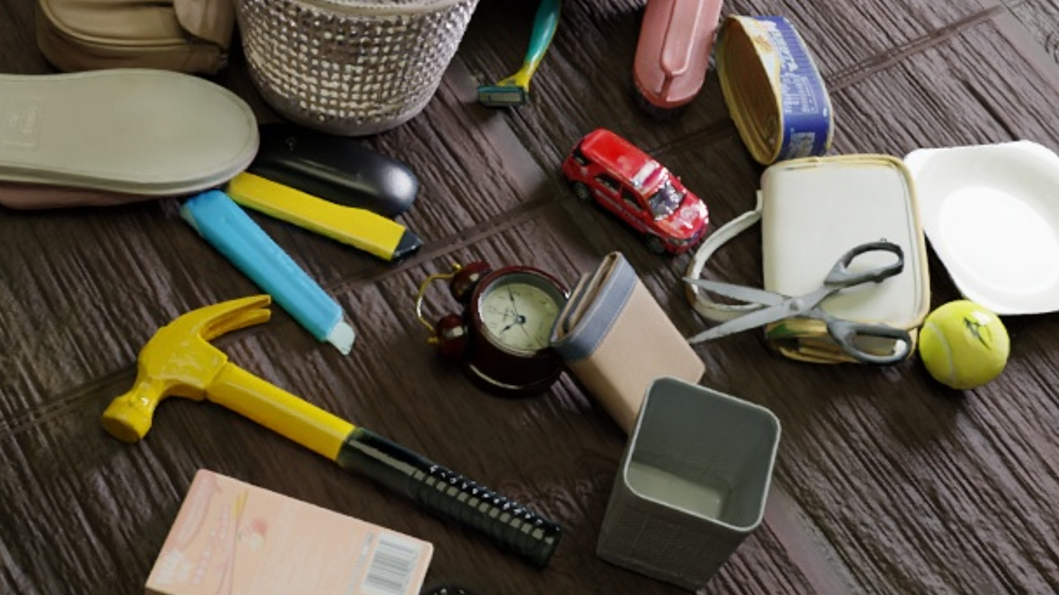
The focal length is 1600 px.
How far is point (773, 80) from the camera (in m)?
1.270
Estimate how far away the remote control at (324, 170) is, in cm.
118.1
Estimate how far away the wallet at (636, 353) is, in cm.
110.7
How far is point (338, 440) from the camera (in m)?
1.032
